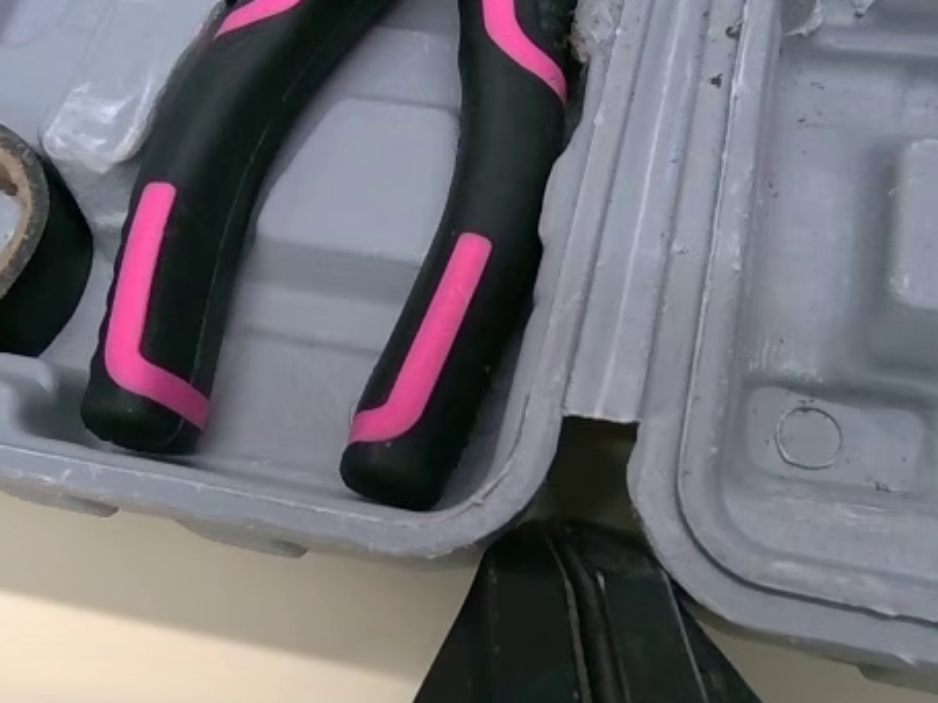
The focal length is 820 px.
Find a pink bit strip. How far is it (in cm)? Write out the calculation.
Location: (382, 423)
Edge pixels: (373, 442), (489, 242)
Size in pixels = √((489 − 373)² + (442 − 242)²) = 231 px
True size ≈ 2.7 cm
Distance from the camera = focal length × true size / size in pixels = 820 × 2.7 / 231 = 9.6 cm
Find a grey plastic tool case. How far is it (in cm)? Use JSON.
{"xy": [844, 252], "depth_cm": 10.0}
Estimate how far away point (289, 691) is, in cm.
9.7
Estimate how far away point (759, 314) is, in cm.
9.8
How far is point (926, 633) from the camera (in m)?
0.07
